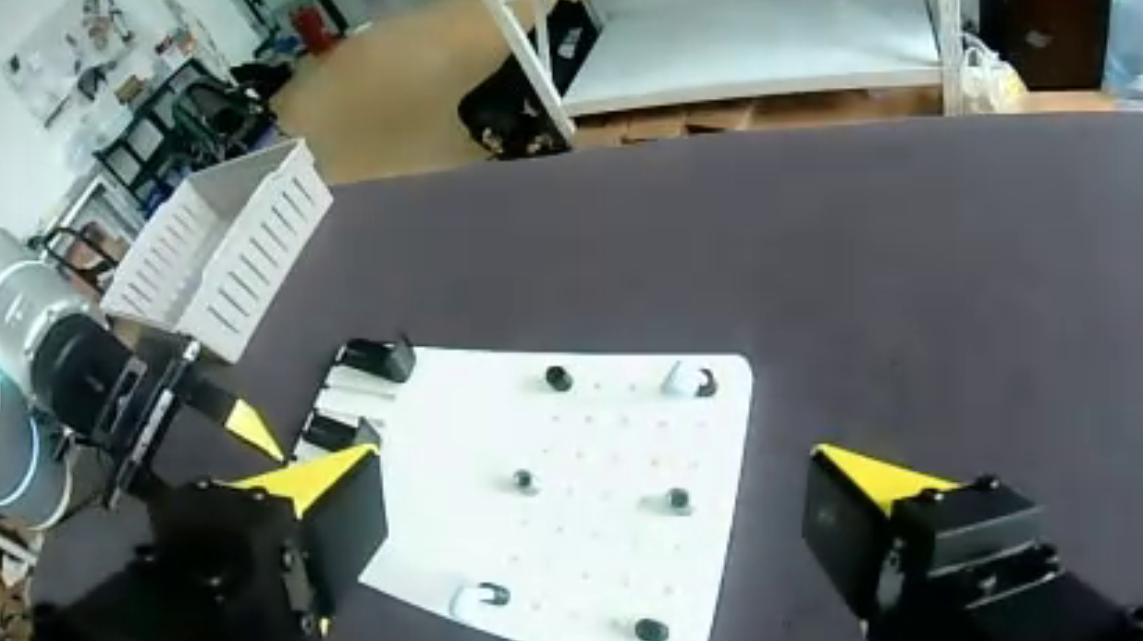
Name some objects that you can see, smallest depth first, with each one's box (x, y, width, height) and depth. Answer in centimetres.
white plastic basket: [103, 142, 230, 222], 65.2 cm
cardboard box: [685, 100, 70, 36], 155.9 cm
cardboard box: [621, 105, 64, 39], 164.5 cm
cardboard box: [574, 114, 53, 36], 172.5 cm

